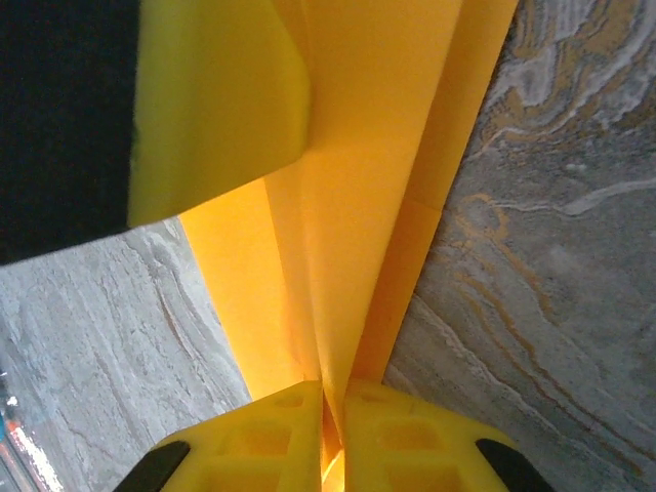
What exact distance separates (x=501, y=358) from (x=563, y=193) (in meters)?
0.032

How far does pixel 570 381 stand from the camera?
6.9cm

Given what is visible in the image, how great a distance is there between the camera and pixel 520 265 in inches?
2.77

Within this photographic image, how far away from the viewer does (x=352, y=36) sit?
0.074 m

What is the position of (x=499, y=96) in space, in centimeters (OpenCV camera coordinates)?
(2.9, -2.5, 6.7)

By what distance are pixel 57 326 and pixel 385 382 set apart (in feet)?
0.533

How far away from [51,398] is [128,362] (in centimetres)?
8.6

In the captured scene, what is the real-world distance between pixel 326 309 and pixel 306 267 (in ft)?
0.034

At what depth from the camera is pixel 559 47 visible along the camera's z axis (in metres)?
0.062

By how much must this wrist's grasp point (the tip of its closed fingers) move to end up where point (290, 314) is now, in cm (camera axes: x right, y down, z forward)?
(-1.1, -1.9, 0.7)

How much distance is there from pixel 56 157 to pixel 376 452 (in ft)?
0.186

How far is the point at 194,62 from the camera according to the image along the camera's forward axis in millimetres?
42

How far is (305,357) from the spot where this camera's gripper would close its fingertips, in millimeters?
12

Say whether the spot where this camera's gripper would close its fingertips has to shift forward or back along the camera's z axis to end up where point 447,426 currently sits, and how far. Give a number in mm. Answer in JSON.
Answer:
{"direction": "back", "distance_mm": 26}

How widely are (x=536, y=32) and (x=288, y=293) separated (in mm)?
72

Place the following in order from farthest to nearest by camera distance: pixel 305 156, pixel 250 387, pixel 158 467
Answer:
pixel 250 387 → pixel 305 156 → pixel 158 467

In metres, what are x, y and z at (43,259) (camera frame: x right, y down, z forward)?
(-0.127, 0.006, 0.175)

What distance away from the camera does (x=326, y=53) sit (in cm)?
7.7

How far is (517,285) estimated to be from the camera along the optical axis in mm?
71

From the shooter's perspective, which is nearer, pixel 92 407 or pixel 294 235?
pixel 294 235

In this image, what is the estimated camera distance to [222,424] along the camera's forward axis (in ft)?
0.227

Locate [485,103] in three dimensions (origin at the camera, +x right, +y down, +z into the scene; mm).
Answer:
(27, -25, 69)

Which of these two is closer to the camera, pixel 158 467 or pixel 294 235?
pixel 158 467

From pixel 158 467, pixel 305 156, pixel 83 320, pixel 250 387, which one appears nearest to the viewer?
pixel 158 467

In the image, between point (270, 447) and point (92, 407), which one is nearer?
point (270, 447)

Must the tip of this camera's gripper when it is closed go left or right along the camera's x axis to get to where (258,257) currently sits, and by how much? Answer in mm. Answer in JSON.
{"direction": "left", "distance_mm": 19}

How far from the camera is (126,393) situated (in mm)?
156
